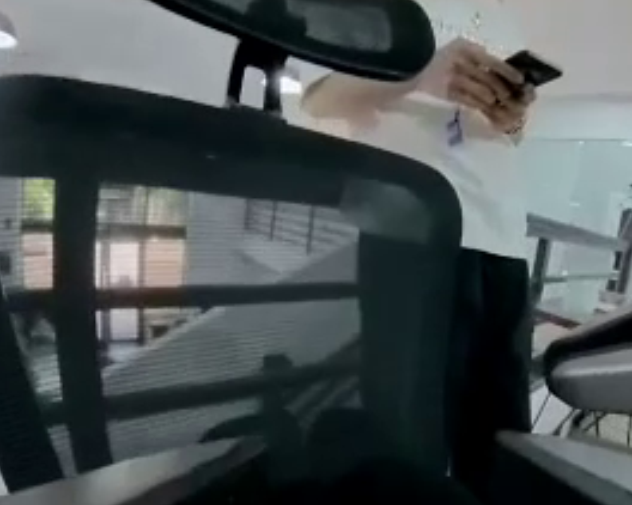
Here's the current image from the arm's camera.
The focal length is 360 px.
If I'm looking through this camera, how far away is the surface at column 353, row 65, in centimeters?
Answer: 38.2 cm
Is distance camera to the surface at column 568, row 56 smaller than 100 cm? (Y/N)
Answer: N
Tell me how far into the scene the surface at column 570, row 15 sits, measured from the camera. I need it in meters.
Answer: 2.275 m
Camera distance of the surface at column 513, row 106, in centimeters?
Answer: 49.0 cm
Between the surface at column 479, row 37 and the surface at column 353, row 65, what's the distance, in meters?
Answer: 0.451 m
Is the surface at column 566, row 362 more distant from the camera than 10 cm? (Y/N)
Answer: Y
